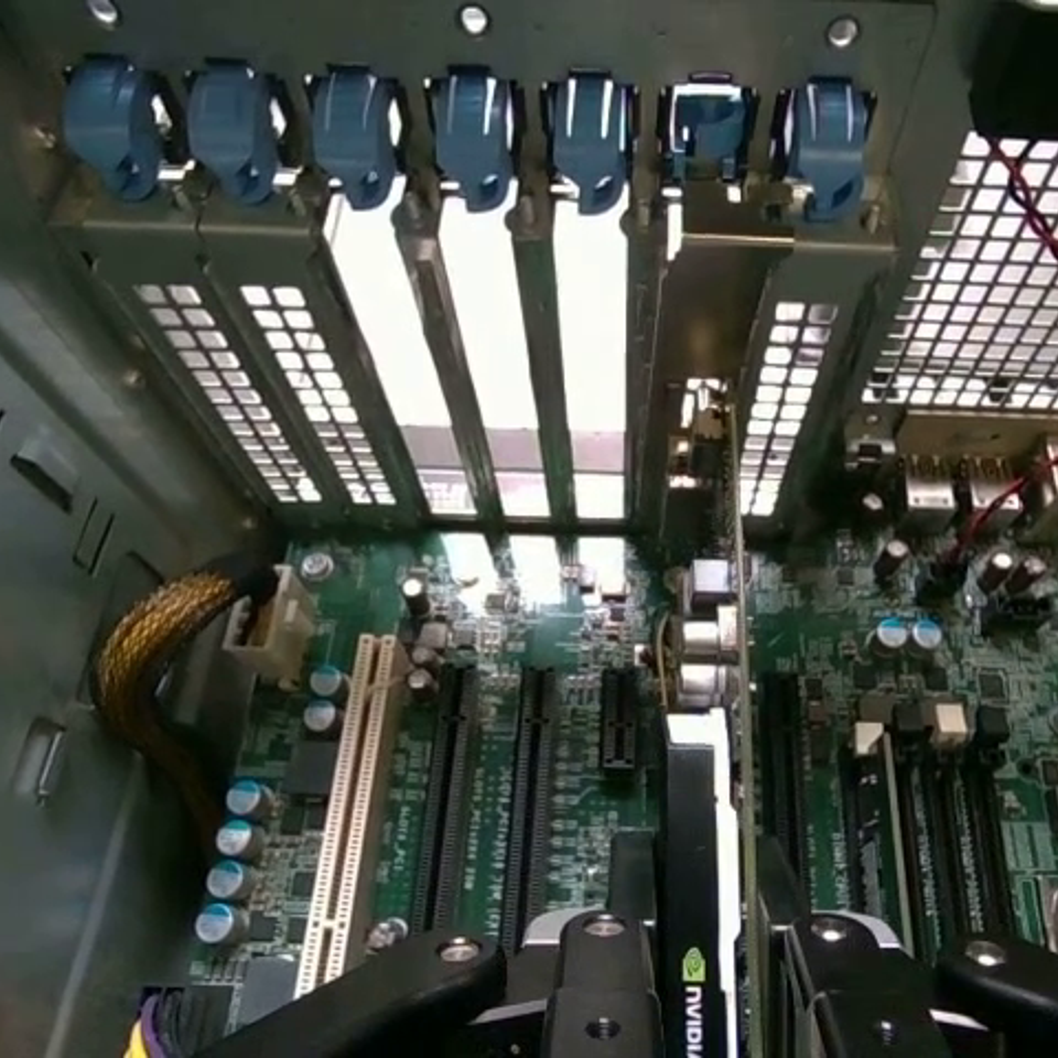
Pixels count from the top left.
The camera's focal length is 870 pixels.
> If the goal is to get the blue latch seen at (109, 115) nearer the photo's vertical midline, should I tap its left or right side? Format: JSON
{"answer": "left"}
> If the image were mistakenly rotated a full 360 degrees, which side of centre would the blue latch land on, left or right? Format: JSON
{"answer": "left"}
